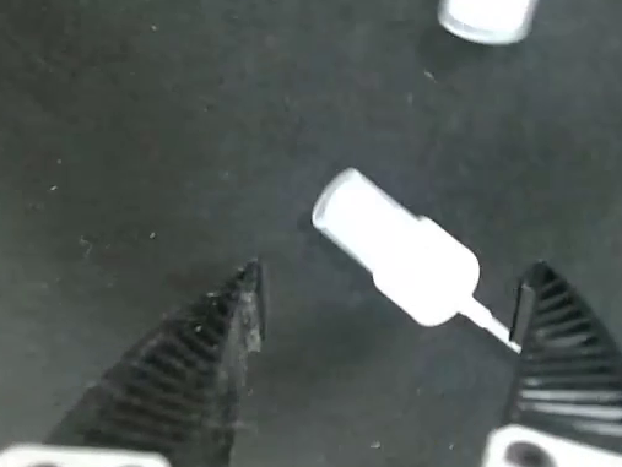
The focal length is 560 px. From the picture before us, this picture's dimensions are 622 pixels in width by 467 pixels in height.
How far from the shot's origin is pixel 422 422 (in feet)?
0.716

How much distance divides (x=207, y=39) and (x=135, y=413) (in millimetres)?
79

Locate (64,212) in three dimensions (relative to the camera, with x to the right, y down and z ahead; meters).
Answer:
(-0.064, -0.005, 0.146)

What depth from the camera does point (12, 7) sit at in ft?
0.375

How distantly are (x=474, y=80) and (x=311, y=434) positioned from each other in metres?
0.145

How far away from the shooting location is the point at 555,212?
0.534 feet

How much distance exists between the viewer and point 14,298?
16.1 cm

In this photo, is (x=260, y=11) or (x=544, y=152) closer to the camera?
(x=260, y=11)

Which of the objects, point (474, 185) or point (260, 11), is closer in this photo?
point (260, 11)

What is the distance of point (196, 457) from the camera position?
3.37 inches

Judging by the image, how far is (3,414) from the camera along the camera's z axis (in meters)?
0.192

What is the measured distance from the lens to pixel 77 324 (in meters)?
0.169

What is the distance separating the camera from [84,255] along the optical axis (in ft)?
0.506

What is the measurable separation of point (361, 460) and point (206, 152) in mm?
150

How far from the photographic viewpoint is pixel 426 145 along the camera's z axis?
14.5 centimetres

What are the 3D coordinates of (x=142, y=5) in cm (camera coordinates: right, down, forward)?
(-3.6, -4.9, 11.7)

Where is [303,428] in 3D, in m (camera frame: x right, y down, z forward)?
(-0.003, 0.073, 0.213)

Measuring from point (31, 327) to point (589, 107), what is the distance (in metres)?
0.169

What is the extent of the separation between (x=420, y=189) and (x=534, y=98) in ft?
0.121

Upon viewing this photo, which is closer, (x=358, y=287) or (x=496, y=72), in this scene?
(x=496, y=72)

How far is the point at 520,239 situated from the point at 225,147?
0.302 ft
